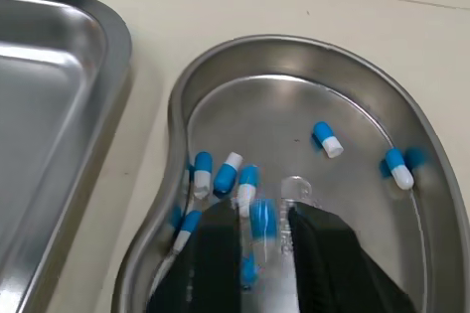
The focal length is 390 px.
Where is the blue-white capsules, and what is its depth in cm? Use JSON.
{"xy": [324, 139], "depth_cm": 17.9}
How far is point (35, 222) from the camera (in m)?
0.130
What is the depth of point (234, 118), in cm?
18.8
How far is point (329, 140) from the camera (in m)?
0.177
